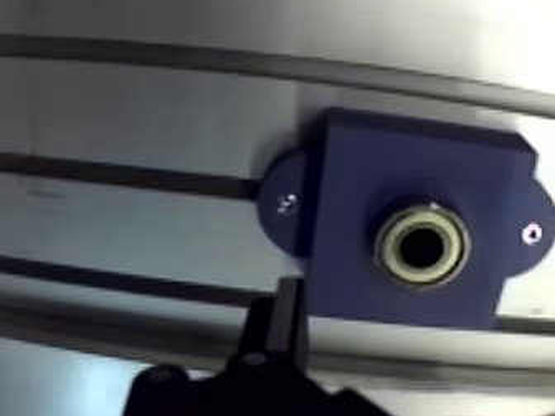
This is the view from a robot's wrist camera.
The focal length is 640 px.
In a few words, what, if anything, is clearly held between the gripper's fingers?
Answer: Nothing clearly visible
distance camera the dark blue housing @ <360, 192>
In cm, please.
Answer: around 22.0 cm
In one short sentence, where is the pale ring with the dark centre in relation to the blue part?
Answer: The pale ring is on the blue part's face.
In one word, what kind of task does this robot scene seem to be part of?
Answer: Assembly
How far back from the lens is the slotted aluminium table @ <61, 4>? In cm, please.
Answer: around 22.4 cm
